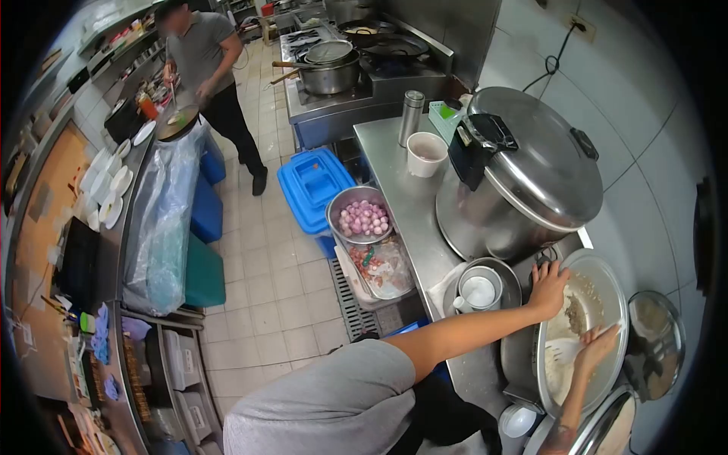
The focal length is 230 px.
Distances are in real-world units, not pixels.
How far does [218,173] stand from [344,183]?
1.45 meters

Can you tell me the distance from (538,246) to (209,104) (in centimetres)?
160.5

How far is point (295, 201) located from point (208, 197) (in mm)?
1048

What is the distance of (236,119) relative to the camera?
147.1 centimetres

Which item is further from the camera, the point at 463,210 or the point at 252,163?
the point at 252,163

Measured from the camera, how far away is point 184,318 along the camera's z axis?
4.022 feet

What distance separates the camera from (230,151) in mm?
2045

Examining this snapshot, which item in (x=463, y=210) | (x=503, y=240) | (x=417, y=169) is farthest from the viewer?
(x=417, y=169)

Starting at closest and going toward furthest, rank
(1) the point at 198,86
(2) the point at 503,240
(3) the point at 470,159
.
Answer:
1. (3) the point at 470,159
2. (2) the point at 503,240
3. (1) the point at 198,86

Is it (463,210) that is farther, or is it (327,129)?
(327,129)

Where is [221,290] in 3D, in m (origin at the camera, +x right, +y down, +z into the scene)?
(-0.985, 0.398, 1.489)

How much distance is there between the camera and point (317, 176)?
1.10 m

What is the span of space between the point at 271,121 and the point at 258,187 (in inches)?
38.19

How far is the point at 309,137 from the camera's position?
1192 mm

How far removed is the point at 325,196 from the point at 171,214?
0.93 metres

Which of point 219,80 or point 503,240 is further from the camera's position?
point 219,80

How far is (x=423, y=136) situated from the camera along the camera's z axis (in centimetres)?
70.8

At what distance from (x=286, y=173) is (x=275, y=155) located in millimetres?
1026

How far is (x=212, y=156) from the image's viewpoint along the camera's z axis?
1.89 m

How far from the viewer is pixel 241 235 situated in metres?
1.69

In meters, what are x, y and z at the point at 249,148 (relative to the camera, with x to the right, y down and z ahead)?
(-0.835, -0.699, 1.617)

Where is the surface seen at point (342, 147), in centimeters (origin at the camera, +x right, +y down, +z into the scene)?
(-8.3, -58.4, 146.0)

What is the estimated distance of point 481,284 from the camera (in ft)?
1.75
